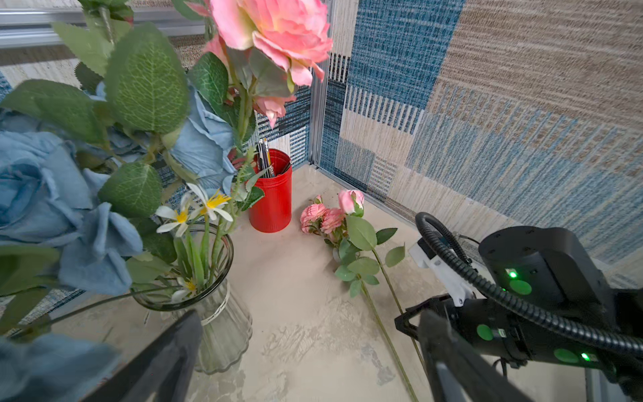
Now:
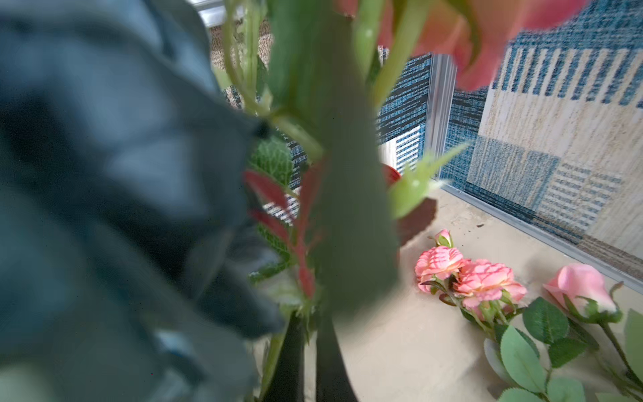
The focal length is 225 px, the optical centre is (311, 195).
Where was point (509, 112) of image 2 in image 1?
[353, 124]
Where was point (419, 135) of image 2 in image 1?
[305, 133]
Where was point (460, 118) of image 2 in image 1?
[330, 124]
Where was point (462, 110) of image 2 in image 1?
[330, 119]
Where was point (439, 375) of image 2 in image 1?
[311, 272]
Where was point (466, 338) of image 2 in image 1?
[326, 252]
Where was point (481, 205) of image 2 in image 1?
[340, 182]
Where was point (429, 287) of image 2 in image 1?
[308, 229]
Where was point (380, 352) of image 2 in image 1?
[278, 269]
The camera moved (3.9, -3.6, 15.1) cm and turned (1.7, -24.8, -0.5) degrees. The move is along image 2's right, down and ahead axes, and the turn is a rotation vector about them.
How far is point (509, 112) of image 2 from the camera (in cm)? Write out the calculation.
In image 1: (353, 124)
Lens distortion: small
Without the rotation = (353, 124) rotated by (-1.7, 24.8, 0.5) degrees = (470, 119)
Parallax in x = 470 - 509 = -39 px
Pixels from centre = 470 - 311 = 159 px
Depth = (focal length * move right - pixels from centre * move ahead) / parallax = (225 * 3.9 - 159 * 15.1) / (-39) = (877.5 - 2400.9) / (-39) = -1523.4 / (-39) = 39.1 cm
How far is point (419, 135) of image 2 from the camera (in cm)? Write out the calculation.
In image 1: (305, 133)
Lens distortion: small
Without the rotation = (305, 133) rotated by (-1.7, 24.8, 0.5) degrees = (408, 135)
Parallax in x = 408 - 419 = -11 px
Pixels from centre = 408 - 311 = 97 px
Depth = (focal length * move right - pixels from centre * move ahead) / parallax = (225 * 3.9 - 97 * 15.1) / (-11) = (877.5 - 1464.7) / (-11) = -587.2 / (-11) = 53.4 cm
